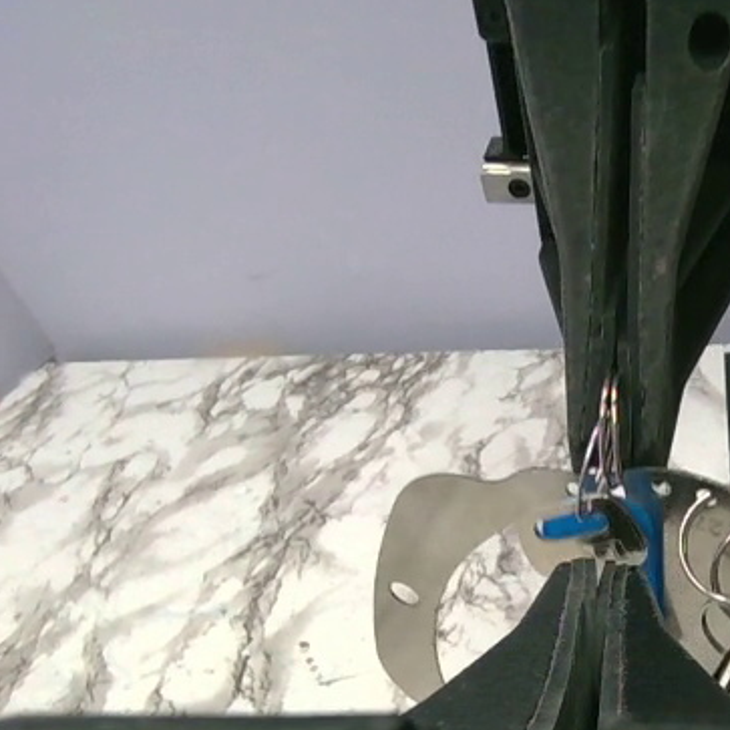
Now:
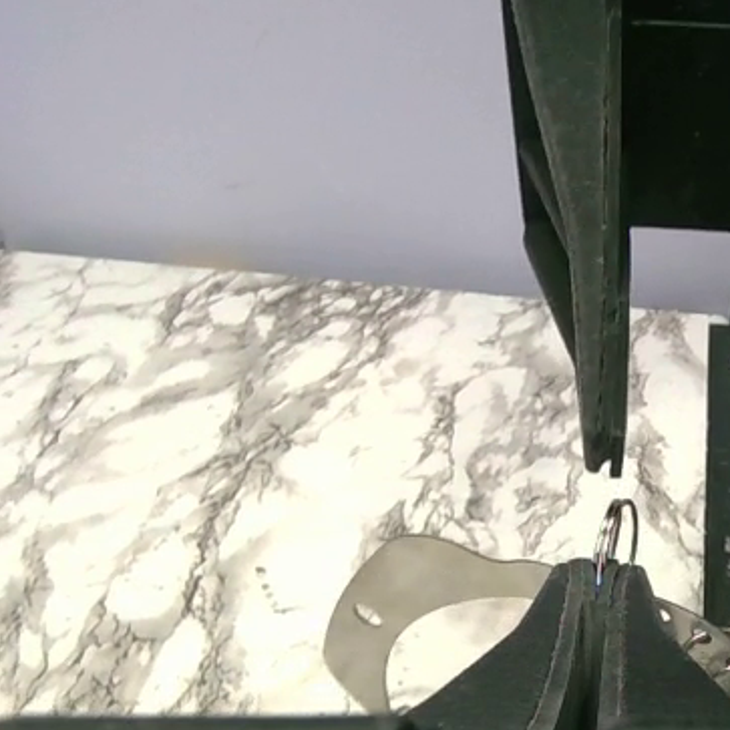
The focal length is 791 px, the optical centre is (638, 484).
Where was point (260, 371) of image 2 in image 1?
[293, 450]
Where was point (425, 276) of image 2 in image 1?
[445, 340]
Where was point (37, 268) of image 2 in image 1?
[84, 376]
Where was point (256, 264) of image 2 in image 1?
[284, 348]
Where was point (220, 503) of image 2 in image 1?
[262, 583]
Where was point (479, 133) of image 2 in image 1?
[480, 198]
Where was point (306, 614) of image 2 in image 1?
[350, 683]
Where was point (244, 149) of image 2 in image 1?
[262, 242]
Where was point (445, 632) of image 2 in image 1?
hidden
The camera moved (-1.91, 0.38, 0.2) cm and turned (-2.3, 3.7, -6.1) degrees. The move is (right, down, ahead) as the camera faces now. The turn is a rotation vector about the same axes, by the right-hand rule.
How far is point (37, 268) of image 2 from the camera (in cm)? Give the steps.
In image 1: (84, 376)
Lens distortion: too large to triangulate
Depth by eye ≈ 74.3 cm
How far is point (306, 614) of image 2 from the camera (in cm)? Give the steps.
In image 1: (350, 683)
Lens distortion: small
Without the rotation = (350, 683) rotated by (2.3, -3.7, 6.1) degrees = (275, 620)
Shift in x = 275 − 306 = -31 px
Pixels from centre = 275 − 638 = -363 px
Depth = (focal length × move right − pixels from centre × move ahead) / shift = (791 × (-1.91) − (-363) × 0.2) / (-31) = (-1510.81 − (-72.6)) / (-31) = -1438.21 / (-31) = 46.4 cm
